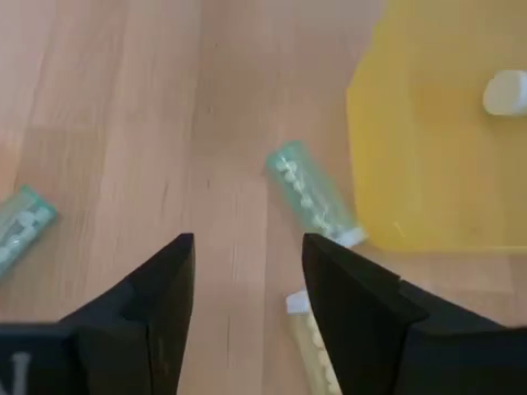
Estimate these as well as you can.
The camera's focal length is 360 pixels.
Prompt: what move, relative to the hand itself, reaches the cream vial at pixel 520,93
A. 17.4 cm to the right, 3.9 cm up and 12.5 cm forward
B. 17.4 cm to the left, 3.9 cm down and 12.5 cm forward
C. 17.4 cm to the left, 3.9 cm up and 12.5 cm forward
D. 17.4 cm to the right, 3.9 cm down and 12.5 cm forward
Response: A

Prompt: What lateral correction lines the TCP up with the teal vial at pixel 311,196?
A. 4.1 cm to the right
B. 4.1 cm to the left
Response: A

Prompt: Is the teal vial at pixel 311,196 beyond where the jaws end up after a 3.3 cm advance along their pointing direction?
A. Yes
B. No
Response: A

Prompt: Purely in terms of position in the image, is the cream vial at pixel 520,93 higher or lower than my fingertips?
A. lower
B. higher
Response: B

